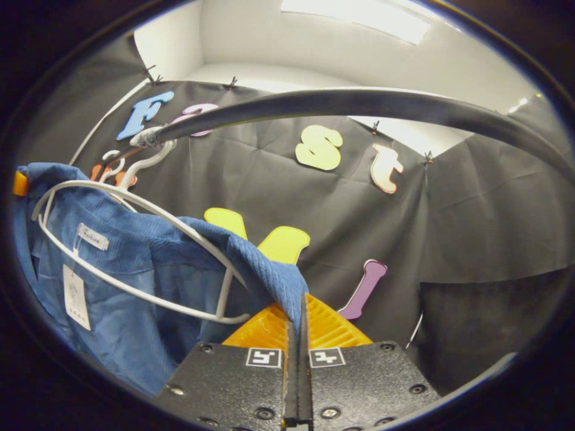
The distance of the surface at column 222, row 185 from the surface at column 417, row 163 is about 41 inches.
Between the surface at column 255, row 87 and the surface at column 324, row 161, the distance is 24 inches.
The depth gap between the surface at column 284, row 222 and the farther surface at column 324, row 161 is 5 inches.
The picture puts the surface at column 255, row 87 at a depth of 31 inches.
The surface at column 284, row 222 lies at a distance from the surface at column 395, row 182 of about 23 inches.
